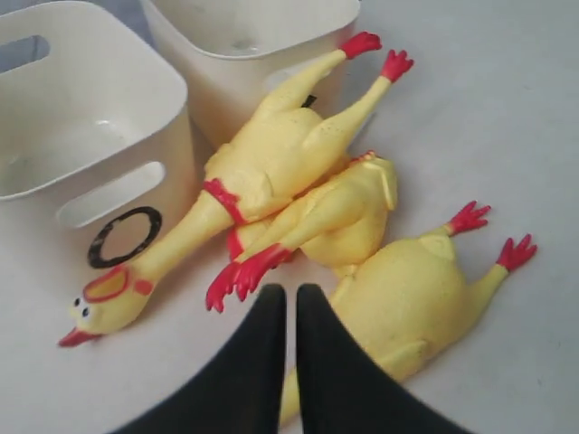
Input: Distance of the spot at (392, 416) from the lens?
Options: 0.010 meters | 0.034 meters | 0.063 meters | 0.018 meters
Output: 0.063 meters
Input: Camera-to-back long chicken at (272, 154) range?
Options: 0.555 meters | 0.258 meters | 0.378 meters | 0.176 meters
Output: 0.378 meters
Input: which one closer to camera, the spot at (98, 120) or the spot at (250, 92)?
Options: the spot at (250, 92) | the spot at (98, 120)
Output: the spot at (250, 92)
Input: depth of the spot at (138, 334)
Options: 0.204 meters | 0.368 meters | 0.663 meters
Output: 0.368 meters
